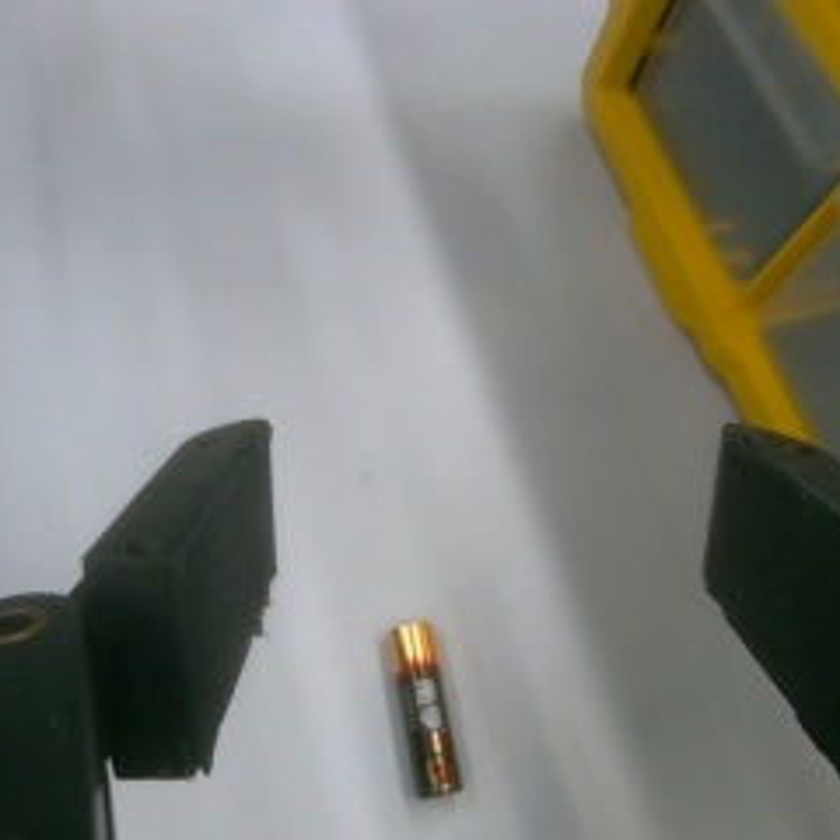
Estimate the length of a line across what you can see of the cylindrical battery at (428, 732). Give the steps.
Actual span ≈ 4.8 cm
Endpoints: (410, 623), (439, 795)
Apparent span = √((439 − 410)² + (795 − 623)²) = 174 px
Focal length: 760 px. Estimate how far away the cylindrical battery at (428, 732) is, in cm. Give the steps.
Depth = focal length × actual span ÷ apparent span = 760 × 4.8 ÷ 174 = 21.0 cm
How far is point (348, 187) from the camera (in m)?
0.315
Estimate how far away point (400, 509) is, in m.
0.258
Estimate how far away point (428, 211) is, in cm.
31.7
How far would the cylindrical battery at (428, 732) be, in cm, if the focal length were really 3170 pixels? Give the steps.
Depth = focal length × actual span ÷ apparent span = 3170 × 4.8 ÷ 174 = 87.4 cm
